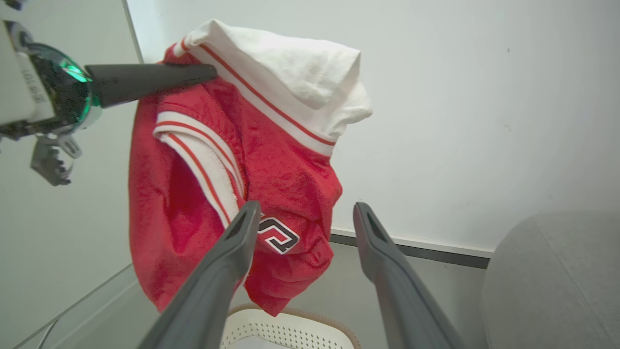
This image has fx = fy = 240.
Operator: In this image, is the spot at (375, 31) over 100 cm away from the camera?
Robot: No
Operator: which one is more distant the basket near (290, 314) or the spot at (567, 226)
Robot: Of the basket near (290, 314) and the spot at (567, 226), the one farther from the camera is the basket near (290, 314).
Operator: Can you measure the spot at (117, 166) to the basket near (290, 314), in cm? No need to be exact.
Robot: Between the spot at (117, 166) and the basket near (290, 314), the distance is 69 cm.
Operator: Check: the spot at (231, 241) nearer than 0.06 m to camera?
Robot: No
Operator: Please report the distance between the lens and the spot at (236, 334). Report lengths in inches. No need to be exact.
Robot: The spot at (236, 334) sits 20 in from the camera.
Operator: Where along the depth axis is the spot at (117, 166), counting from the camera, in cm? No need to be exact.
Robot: The spot at (117, 166) appears at a camera distance of 73 cm.
